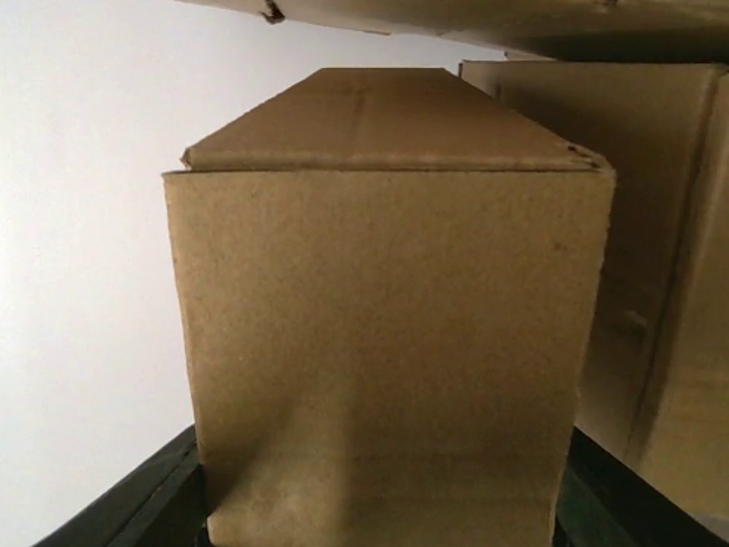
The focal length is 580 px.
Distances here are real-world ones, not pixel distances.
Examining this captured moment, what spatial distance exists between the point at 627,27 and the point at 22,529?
2.082ft

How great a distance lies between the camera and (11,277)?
44.9cm

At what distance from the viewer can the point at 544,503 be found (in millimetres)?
82

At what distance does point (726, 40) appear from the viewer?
101mm

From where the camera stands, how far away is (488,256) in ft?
0.225

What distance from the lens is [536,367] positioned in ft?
0.243

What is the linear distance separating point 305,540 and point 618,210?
0.092 metres

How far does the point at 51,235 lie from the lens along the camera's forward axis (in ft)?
1.440

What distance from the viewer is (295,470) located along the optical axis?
0.080 meters

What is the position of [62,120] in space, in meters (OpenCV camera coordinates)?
(-0.216, -0.110, 0.408)

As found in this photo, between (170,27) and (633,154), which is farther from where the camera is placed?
(170,27)

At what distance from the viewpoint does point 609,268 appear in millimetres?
130

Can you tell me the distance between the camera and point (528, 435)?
0.078 m

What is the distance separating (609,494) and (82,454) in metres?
0.544

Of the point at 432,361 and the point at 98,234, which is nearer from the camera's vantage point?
the point at 432,361

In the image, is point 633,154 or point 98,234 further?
point 98,234

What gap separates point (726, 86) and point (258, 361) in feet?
0.290

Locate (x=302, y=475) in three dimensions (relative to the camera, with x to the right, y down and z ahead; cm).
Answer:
(-0.9, 2.8, 8.1)

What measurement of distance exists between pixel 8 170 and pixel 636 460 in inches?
17.69

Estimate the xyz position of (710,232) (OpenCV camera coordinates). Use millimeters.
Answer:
(62, -7, 101)

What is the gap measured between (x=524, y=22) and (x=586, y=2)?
0.041 m

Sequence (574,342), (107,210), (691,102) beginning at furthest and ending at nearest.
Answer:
(107,210) > (691,102) > (574,342)

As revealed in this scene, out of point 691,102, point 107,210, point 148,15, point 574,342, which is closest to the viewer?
point 574,342
